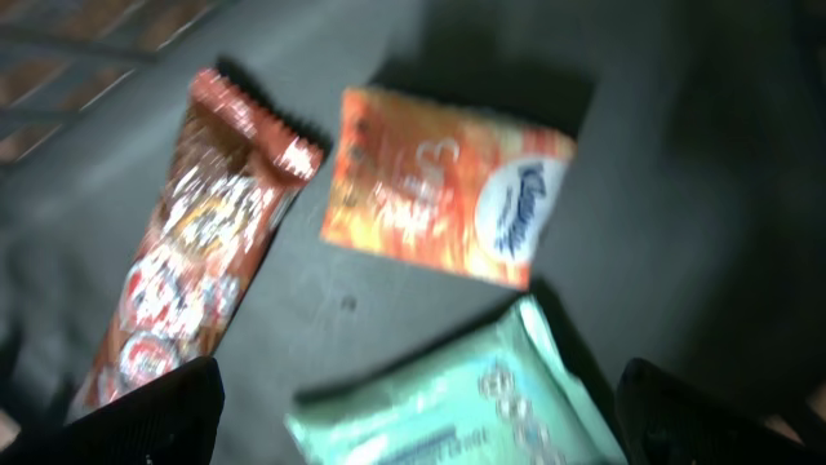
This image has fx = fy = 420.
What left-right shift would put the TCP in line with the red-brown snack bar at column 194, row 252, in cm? Left 8.4 centimeters
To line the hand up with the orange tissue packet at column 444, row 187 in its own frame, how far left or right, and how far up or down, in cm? Right 0.9 centimeters; up 2.8 centimeters
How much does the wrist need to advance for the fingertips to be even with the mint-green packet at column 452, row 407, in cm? Approx. 5.0 centimeters
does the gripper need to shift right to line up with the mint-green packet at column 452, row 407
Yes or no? Yes
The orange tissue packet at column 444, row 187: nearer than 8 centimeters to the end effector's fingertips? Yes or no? Yes
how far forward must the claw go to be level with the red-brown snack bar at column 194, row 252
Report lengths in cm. Approx. 6.9 centimeters
